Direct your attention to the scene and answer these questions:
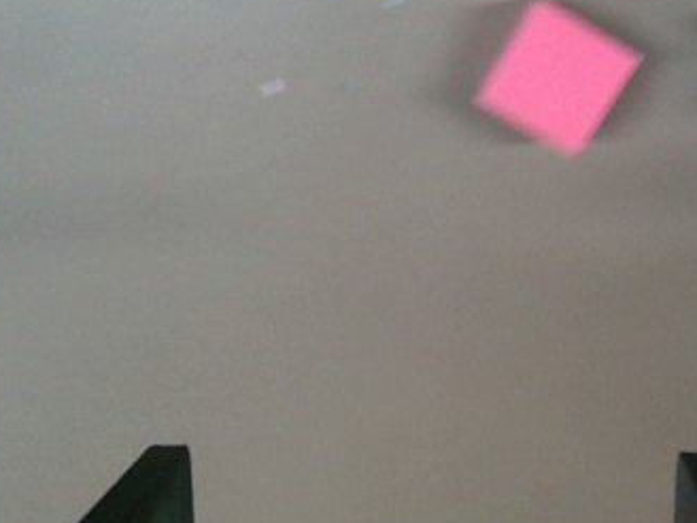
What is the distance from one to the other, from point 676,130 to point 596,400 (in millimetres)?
186

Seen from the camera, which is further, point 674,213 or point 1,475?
point 1,475

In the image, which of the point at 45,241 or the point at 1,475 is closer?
the point at 45,241

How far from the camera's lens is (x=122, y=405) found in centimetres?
59.8

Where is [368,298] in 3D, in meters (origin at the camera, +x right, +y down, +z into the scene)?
(0.014, 0.023, 0.537)

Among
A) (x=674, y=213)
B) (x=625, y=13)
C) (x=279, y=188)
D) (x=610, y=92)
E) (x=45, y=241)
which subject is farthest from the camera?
(x=45, y=241)

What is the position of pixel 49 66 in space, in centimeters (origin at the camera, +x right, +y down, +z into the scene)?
(-17.7, -11.8, 51.9)

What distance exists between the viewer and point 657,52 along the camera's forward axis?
44.8 centimetres

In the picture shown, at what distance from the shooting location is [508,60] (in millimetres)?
408

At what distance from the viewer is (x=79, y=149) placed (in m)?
0.535

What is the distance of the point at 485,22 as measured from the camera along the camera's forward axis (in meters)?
0.461

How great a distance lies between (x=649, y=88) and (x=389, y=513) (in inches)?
13.34

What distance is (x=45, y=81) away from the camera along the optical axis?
1.717 ft

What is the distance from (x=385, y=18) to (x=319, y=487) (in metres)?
0.323

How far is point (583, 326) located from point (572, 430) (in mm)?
76

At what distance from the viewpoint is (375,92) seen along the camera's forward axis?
0.488 m

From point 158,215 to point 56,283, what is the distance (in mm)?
86

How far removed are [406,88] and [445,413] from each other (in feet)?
0.716

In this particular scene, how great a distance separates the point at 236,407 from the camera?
0.583 m

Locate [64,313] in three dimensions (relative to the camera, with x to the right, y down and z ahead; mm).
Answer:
(-181, 32, 579)

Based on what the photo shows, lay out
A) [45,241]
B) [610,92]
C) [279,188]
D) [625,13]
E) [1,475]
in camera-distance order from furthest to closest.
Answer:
[1,475] → [45,241] → [279,188] → [625,13] → [610,92]

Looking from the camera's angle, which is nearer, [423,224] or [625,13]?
[625,13]

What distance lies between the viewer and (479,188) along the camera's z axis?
49.7 cm
